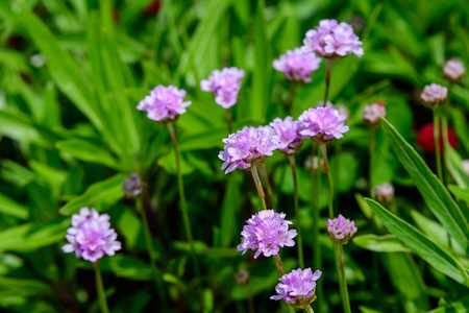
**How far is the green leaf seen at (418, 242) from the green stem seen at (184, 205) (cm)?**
Looks like 9cm.

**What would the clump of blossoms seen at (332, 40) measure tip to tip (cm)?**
My estimate is 2cm.

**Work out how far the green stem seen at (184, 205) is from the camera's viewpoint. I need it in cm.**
36cm.

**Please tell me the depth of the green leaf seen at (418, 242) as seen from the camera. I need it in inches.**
Estimated at 13in.

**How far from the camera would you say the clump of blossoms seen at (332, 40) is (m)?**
It's about 0.33m away.

